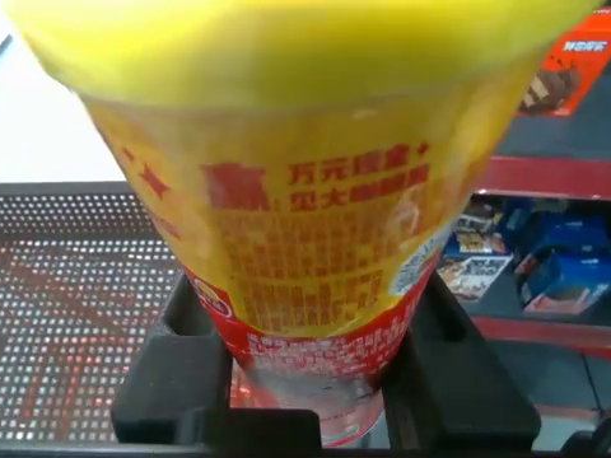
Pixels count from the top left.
Distance of the spot at pixel (x=535, y=158) from camera < 300 mm?
no
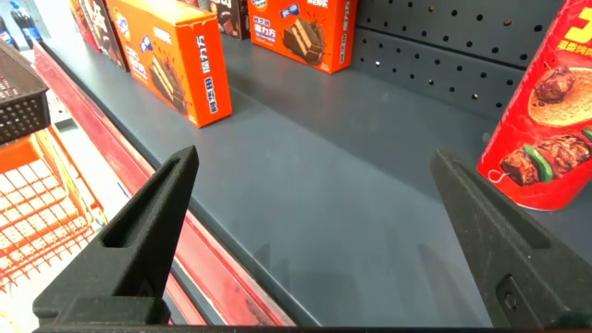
Distance of the spot at pixel (x=561, y=200) from camera < 140 mm?
no
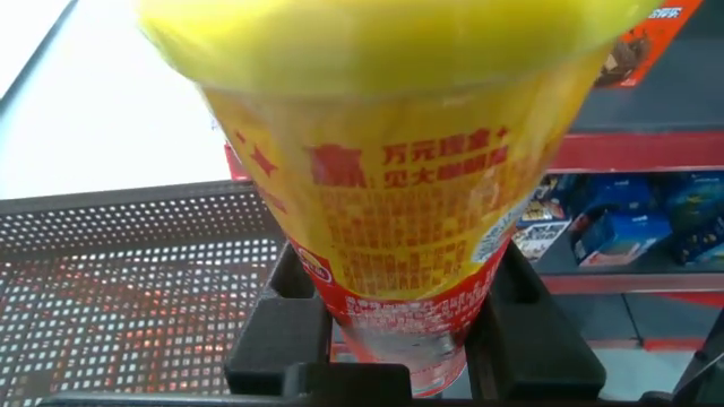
Distance of the spot at pixel (x=699, y=52) from camera < 1000 mm?
yes
